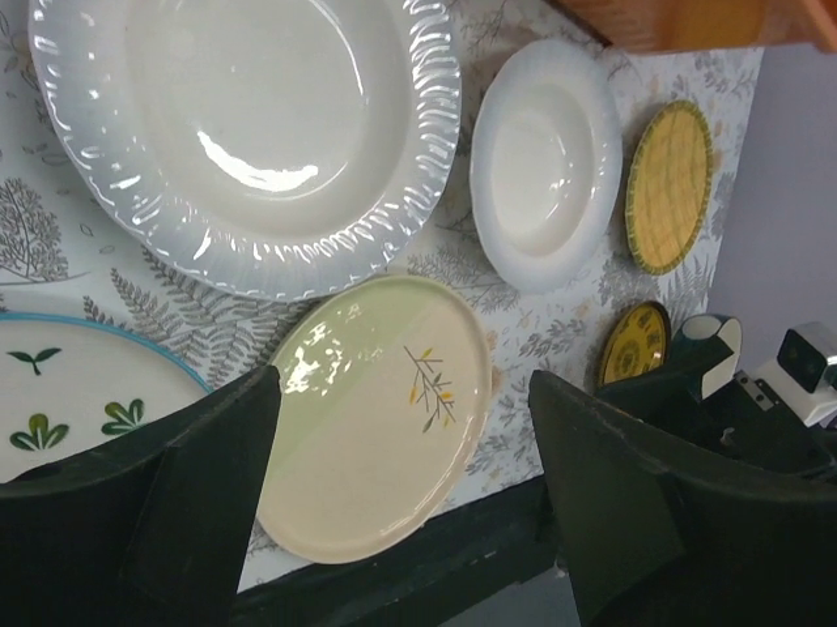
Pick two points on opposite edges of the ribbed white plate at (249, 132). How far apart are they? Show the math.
True size: about 19.7 cm
Opposite edges: (64, 150), (454, 150)
Apparent size = 454 - 64 = 390 px
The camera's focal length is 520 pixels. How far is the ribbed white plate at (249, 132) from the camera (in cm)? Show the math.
Distance from the camera = focal length * true size / apparent size = 520 * 19.7 / 390 = 26.3 cm
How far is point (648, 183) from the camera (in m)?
0.52
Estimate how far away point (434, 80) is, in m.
0.29
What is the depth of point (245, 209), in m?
0.26
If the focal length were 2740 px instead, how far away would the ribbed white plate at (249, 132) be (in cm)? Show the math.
Distance from the camera = focal length * true size / apparent size = 2740 * 19.7 / 390 = 138.4 cm
